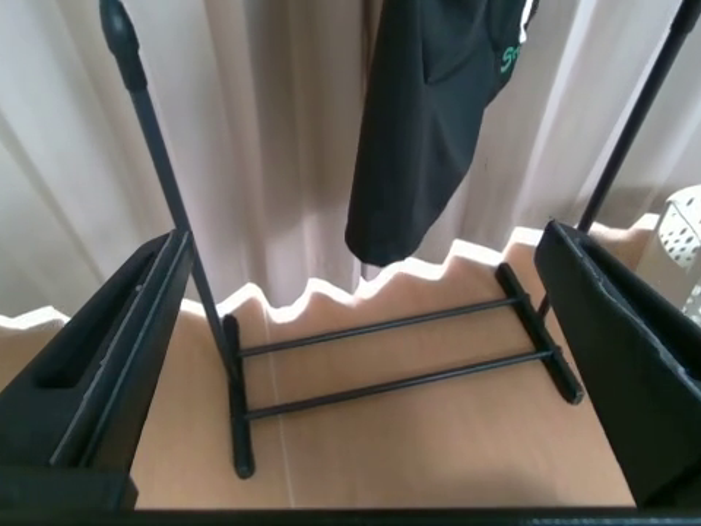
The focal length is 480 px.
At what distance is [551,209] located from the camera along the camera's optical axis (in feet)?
4.425

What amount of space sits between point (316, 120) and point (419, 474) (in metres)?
0.755

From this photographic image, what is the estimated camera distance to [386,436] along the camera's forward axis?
3.504 ft

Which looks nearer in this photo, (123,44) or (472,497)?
(123,44)

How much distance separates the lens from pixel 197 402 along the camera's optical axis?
112.3 centimetres

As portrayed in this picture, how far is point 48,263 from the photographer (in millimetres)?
1071

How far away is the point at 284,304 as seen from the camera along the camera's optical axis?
127.9cm

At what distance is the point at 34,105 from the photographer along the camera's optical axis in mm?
771

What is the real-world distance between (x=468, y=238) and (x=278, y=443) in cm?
75.3

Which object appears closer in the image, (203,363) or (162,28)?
(162,28)

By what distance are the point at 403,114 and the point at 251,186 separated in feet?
1.978

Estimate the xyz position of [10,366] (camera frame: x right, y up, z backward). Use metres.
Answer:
(-0.874, -0.265, -1.183)

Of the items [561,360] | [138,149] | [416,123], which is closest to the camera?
[416,123]

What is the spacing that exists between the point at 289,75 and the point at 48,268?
72.7cm

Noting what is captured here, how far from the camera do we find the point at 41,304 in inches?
46.10

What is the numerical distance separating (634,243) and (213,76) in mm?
1268

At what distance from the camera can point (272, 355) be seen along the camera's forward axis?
1201 mm

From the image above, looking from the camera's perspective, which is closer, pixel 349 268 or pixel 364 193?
pixel 364 193

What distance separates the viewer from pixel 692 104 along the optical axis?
113.7 centimetres

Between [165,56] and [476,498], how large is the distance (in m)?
1.008

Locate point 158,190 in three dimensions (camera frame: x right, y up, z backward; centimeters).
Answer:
(-39.7, 14.9, -96.9)

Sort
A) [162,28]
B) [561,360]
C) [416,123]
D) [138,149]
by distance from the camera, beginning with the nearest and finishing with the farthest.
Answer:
[416,123], [162,28], [138,149], [561,360]

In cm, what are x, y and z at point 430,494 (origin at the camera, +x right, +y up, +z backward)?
(16.1, -47.4, -98.7)
